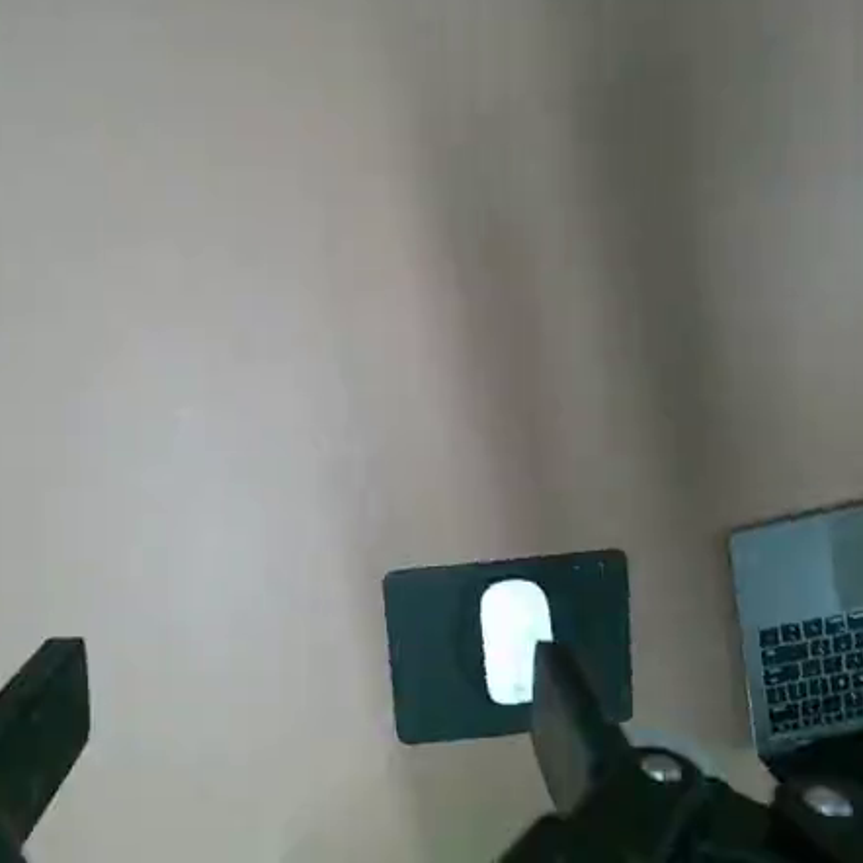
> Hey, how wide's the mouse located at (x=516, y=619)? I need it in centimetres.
6 cm
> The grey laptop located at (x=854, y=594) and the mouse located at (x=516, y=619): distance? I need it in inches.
11 in
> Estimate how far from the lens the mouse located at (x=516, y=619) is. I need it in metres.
0.64 m
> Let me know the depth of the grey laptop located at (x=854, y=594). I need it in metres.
0.64 m
